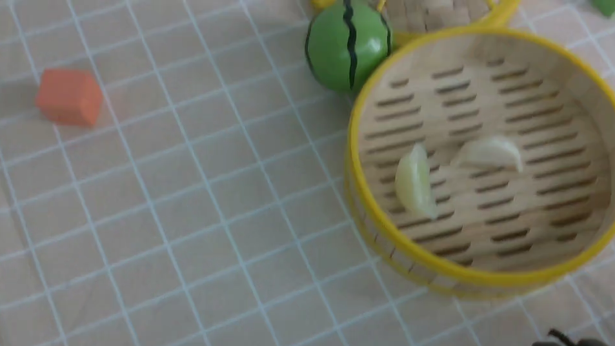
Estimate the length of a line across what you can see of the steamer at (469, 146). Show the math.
Real size ≈ 21.2 cm
Endpoints: (382, 64), (589, 259)
Size in pixels = √((589 - 382)² + (259 - 64)²) = 284 px
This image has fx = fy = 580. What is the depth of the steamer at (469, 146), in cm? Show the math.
Depth = focal length · real size / size in pixels = 580 · 21.2 / 284 = 43.3 cm
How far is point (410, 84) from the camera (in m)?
0.474
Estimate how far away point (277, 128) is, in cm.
50.6
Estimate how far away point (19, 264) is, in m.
0.459
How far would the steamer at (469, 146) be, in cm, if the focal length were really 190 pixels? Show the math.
Depth = focal length · real size / size in pixels = 190 · 21.2 / 284 = 14.2 cm
